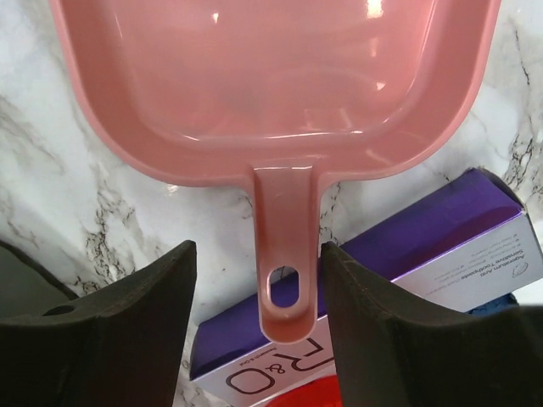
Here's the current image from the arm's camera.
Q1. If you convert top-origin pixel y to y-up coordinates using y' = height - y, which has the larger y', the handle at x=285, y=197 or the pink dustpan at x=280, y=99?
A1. the pink dustpan

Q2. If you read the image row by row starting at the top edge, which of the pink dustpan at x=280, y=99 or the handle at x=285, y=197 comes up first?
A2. the pink dustpan

